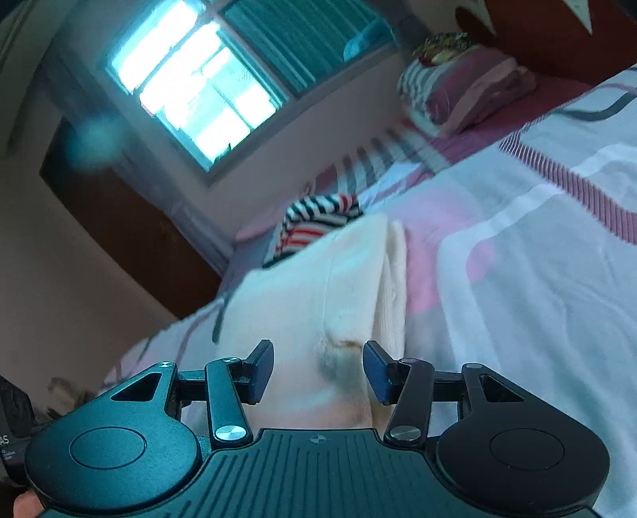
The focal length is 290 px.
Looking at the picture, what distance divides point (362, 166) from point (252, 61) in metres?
1.027

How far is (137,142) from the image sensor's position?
1669 millimetres

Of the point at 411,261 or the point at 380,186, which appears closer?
the point at 411,261

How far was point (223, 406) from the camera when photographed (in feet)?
0.216

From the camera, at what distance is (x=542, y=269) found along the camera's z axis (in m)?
0.154

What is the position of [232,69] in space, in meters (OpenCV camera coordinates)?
(-0.556, -1.359, 1.571)

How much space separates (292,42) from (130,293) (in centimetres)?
248.8

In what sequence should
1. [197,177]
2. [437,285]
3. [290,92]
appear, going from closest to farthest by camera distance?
[437,285] → [290,92] → [197,177]

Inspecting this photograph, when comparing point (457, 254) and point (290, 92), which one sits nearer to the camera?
point (457, 254)

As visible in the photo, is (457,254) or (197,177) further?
(197,177)

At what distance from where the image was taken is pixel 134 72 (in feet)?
4.903

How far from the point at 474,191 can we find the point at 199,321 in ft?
1.546

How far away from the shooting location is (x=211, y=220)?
81.52 inches

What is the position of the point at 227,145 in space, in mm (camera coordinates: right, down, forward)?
(-641, -927, 1933)

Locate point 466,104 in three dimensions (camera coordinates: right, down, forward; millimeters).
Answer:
(574, -649, 894)

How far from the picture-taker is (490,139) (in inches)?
31.58

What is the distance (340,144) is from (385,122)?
31.3 cm

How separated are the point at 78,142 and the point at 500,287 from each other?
2711 mm

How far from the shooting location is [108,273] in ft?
7.473

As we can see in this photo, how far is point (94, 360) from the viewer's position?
73.99 inches

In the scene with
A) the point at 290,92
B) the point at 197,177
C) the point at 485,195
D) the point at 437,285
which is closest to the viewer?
the point at 437,285

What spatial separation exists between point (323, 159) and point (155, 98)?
1357mm

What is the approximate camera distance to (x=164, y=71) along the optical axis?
153.0 cm
